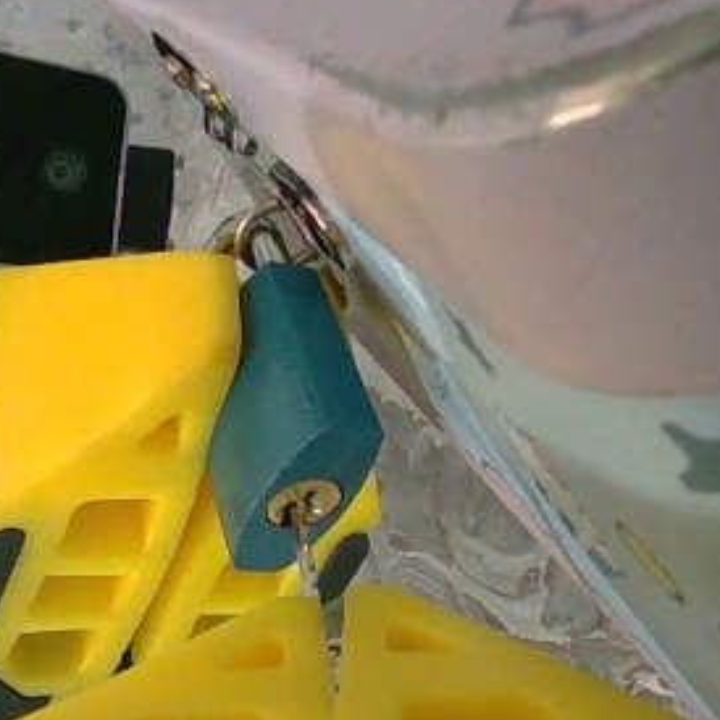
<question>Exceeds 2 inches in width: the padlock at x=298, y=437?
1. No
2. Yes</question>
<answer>1.</answer>
